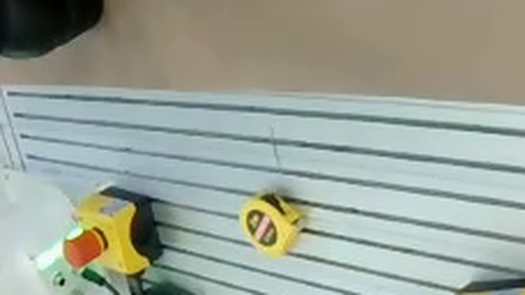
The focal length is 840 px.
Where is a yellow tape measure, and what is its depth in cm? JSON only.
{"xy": [272, 222], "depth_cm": 79.8}
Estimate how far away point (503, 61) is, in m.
0.424
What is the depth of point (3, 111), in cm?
109.3
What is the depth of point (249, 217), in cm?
81.0
